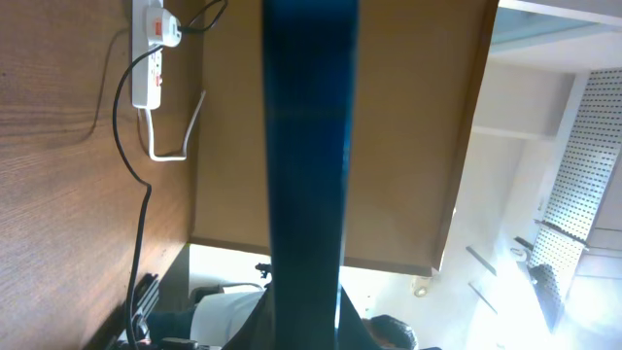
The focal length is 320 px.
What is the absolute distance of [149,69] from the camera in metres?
0.49

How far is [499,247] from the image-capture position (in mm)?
2871

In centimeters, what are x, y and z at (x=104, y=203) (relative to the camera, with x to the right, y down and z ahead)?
(-29.7, 4.0, 44.9)

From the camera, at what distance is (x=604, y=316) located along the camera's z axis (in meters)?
2.12

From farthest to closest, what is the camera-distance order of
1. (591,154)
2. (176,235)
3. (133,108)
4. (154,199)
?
(591,154) → (176,235) → (154,199) → (133,108)

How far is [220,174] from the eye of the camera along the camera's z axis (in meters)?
0.94

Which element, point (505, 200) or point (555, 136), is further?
point (505, 200)

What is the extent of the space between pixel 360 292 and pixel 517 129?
1.92 meters

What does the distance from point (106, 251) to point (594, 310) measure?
2.89 meters

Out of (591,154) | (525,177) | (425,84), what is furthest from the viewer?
(525,177)

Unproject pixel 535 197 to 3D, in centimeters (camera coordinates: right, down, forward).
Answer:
(179.5, 17.8, 250.1)

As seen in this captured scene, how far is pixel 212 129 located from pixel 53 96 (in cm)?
58.5

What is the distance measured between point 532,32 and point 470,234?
1785 millimetres

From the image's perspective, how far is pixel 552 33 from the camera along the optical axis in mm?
1589

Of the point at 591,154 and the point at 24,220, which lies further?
the point at 591,154

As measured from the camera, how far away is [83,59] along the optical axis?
368 mm

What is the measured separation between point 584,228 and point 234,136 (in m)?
2.36

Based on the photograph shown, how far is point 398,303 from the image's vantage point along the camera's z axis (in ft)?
9.99

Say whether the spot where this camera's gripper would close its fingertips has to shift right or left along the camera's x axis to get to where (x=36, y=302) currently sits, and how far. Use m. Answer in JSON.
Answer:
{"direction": "left", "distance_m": 0.296}

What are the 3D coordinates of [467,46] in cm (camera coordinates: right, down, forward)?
(43.1, -35.7, 86.3)

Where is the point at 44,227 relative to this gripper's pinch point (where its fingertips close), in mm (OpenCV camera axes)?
(-286, 21, 239)

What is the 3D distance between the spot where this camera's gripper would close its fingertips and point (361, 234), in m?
0.90

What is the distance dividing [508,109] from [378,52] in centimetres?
189.7

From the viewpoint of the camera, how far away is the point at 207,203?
953mm

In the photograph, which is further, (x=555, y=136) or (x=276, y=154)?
(x=555, y=136)

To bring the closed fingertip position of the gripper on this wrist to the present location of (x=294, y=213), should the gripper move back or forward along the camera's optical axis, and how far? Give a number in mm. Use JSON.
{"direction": "back", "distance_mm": 43}

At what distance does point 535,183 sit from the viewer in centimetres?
251.7
